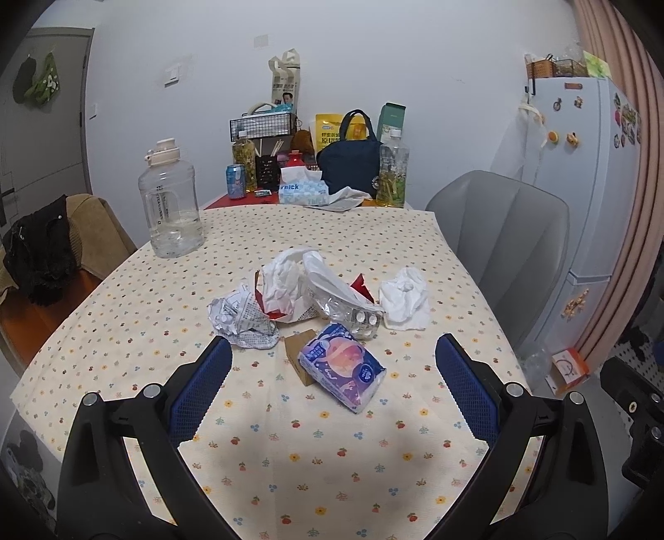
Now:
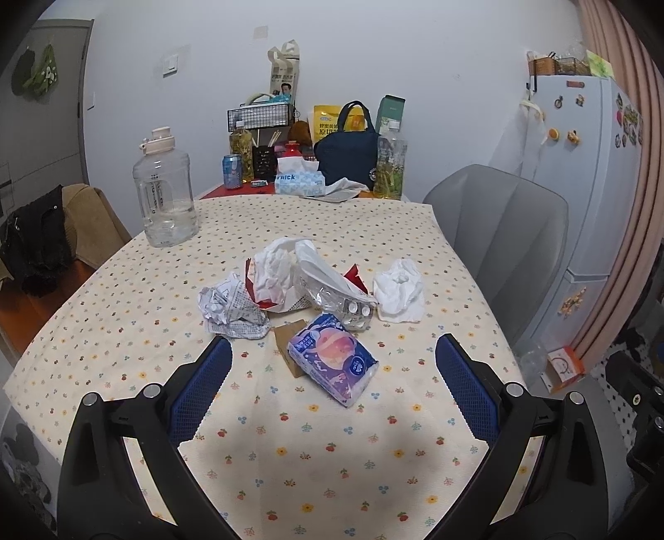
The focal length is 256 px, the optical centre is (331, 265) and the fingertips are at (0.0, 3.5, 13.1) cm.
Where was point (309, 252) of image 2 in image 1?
[317, 263]
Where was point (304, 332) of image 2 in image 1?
[314, 342]
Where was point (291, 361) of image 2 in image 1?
[302, 370]
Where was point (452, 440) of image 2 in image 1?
[460, 443]
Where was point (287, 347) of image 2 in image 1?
[297, 356]
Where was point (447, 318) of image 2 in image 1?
[452, 325]
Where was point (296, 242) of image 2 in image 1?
[304, 253]
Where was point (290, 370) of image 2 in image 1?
[301, 378]
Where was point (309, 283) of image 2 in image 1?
[317, 294]
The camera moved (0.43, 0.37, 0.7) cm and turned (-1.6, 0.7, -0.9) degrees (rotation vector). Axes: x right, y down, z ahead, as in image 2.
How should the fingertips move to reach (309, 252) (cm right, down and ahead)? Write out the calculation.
Match in image 1: (317, 263)
Lens distortion: small
Corrected for the turn = (317, 263) rotated by (1.6, -0.7, 0.9) degrees = (314, 256)
Shift in x = 314 - 309 = 5 px, too small to triangulate
Estimated depth ≈ 27.2 cm
Right of the camera = (x - centre x) · depth / focal length = (309 - 331) · 27.2 / 256 = -2.3 cm
Down from the camera = (y - centre y) · depth / focal length = (252 - 265) · 27.2 / 256 = -1.4 cm
Offset = (right, down, depth) - fingertips = (-2.3, -1.4, 27.2) - (0.0, 3.5, 13.1) = (-2.3, -4.9, 14.1) cm
Is that point where the fingertips would close? no
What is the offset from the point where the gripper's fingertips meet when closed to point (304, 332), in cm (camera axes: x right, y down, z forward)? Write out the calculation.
Match in image 1: (314, 342)
Lens distortion: small
Corrected for the turn = (314, 342) rotated by (1.6, -0.7, 0.9) degrees = (310, 334)
Shift in x = 310 - 304 = 6 px, too small to triangulate
Estimated depth ≈ 20.3 cm
Right of the camera ≈ -2.2 cm
Down from the camera ≈ 5.5 cm
Offset = (right, down, depth) - fingertips = (-2.2, 5.5, 20.3) - (0.0, 3.5, 13.1) = (-2.2, 2.0, 7.2) cm
Is that point where the fingertips would close? no
